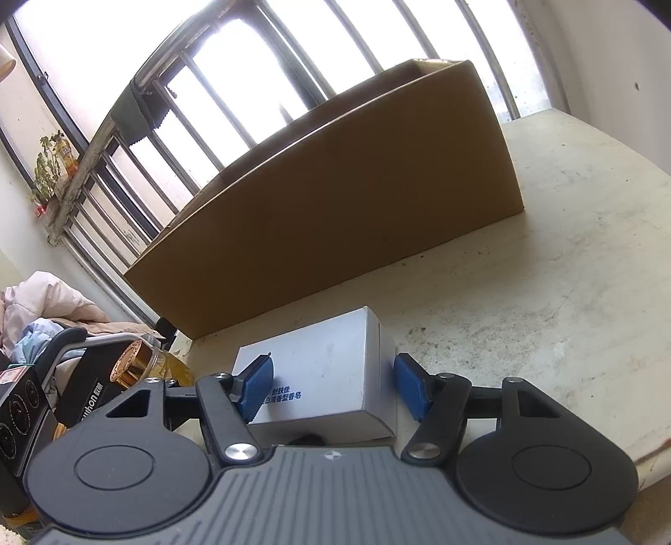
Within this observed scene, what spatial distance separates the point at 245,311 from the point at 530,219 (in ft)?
0.88

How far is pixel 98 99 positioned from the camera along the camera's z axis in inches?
29.47

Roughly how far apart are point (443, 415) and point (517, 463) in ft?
0.08

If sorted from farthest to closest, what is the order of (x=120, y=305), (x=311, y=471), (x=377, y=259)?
(x=120, y=305) > (x=377, y=259) > (x=311, y=471)

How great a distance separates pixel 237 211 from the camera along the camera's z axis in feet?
0.76

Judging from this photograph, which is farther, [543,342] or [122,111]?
[122,111]

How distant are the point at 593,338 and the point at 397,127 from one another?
167mm

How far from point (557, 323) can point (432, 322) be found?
0.251 ft

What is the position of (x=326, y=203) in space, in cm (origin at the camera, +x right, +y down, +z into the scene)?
(-0.4, -6.0, 22.1)

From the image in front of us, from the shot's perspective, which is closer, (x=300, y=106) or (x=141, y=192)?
(x=300, y=106)

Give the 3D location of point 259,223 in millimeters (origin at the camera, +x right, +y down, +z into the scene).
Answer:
(-57, -50, 237)

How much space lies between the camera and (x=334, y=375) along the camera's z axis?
119mm

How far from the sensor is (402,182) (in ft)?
0.67

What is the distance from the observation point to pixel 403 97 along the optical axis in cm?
16.5

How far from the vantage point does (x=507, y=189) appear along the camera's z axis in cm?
19.3

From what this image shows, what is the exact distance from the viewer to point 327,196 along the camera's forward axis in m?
0.22

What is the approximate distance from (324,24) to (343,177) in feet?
1.89

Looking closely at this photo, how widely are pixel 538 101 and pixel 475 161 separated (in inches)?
26.56

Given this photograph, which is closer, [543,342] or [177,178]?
[543,342]

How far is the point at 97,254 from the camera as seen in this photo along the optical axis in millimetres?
1188

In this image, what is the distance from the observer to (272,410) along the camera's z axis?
12.2cm

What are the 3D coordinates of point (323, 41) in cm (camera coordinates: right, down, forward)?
(-2.0, -53.9, 53.0)

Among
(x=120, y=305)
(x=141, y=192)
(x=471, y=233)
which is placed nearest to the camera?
(x=471, y=233)
